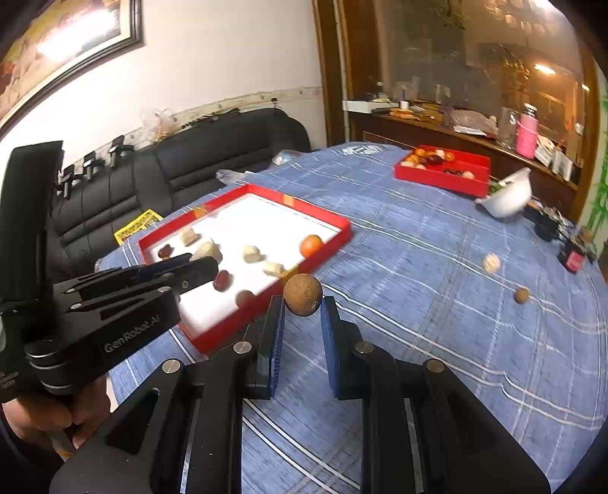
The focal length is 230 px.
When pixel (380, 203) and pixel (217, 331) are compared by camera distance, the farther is pixel (380, 203).
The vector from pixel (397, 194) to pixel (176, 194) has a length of 107.3 centimetres.
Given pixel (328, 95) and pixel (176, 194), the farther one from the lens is pixel (328, 95).
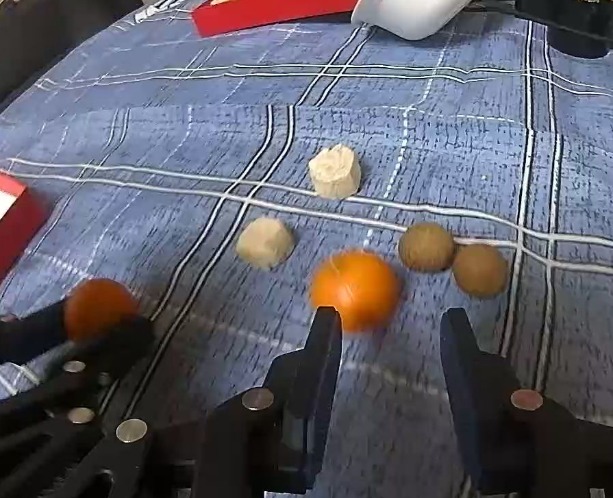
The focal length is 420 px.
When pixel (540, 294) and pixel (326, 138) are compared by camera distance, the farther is pixel (326, 138).
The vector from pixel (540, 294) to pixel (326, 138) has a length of 15.0 centimetres.
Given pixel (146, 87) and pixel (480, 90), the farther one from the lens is pixel (146, 87).
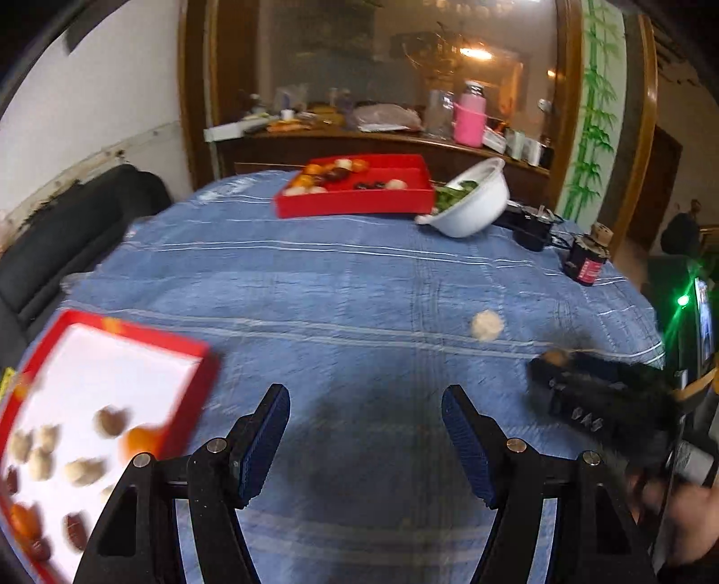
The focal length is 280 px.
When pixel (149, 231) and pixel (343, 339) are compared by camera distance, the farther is pixel (149, 231).
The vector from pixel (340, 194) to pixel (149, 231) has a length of 34.5 centimetres.
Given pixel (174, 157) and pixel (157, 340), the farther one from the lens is pixel (174, 157).
